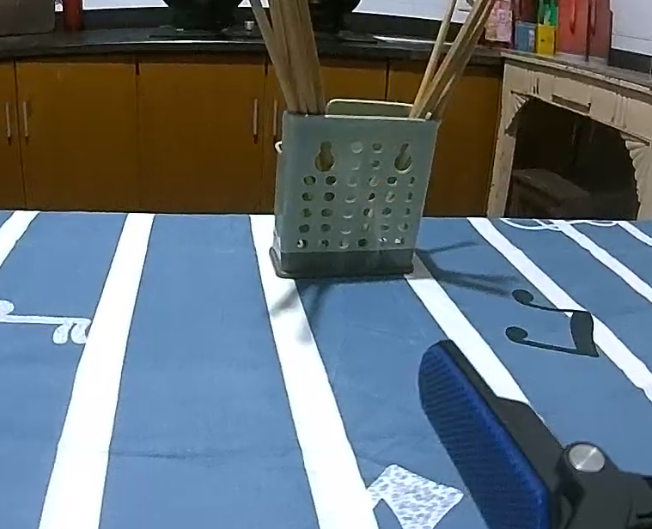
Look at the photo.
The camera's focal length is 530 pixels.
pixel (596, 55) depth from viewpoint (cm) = 191.2
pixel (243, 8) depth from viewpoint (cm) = 182.7
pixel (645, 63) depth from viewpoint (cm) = 177.9
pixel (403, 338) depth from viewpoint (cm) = 39.3
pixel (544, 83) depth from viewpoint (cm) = 136.7
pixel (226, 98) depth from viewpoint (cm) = 148.0
